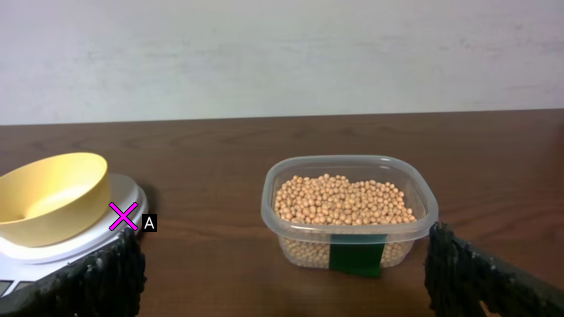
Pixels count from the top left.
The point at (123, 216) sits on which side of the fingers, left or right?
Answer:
Left
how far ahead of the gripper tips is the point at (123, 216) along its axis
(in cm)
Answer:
About 18.8 centimetres
